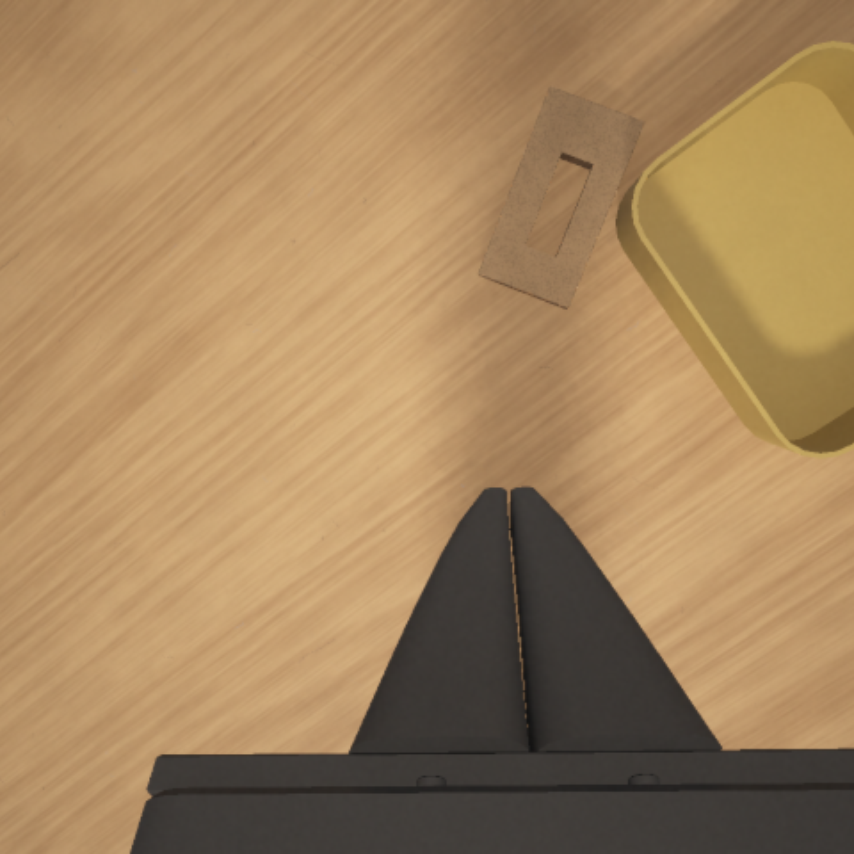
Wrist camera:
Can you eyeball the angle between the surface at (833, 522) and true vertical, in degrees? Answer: 90
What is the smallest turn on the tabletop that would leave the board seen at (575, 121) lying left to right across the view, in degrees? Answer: 69
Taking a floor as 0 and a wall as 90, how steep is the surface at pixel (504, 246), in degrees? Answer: 0
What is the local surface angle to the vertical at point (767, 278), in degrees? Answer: 90
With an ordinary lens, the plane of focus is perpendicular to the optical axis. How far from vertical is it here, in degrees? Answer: 80
